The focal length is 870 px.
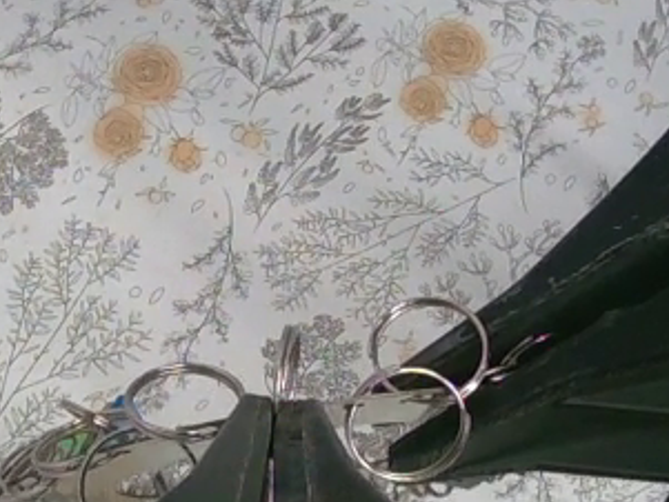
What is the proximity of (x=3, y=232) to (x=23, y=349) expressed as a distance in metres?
0.066

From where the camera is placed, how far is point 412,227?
0.487m

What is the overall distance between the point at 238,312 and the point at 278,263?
0.035 metres

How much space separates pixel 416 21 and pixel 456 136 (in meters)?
0.079

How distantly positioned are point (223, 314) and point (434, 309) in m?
0.114

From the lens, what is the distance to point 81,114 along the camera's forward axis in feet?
1.585

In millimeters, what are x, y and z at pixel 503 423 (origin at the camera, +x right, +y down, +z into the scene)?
(32, 33, 167)

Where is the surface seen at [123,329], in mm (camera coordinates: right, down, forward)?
(-110, 41, 445)

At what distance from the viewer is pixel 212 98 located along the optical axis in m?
0.498

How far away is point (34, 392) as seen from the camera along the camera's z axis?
1.401ft

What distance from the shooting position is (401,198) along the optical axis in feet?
1.616

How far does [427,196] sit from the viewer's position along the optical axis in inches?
19.51

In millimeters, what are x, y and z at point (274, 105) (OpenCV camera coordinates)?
(-35, -83, 502)

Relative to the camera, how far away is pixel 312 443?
0.381 ft

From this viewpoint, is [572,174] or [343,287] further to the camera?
[572,174]

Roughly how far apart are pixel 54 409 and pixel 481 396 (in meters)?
0.314

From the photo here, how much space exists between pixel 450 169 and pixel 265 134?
107 millimetres

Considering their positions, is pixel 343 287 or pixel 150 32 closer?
pixel 343 287

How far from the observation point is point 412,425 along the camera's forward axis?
0.585ft

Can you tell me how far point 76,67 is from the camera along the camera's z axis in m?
0.493
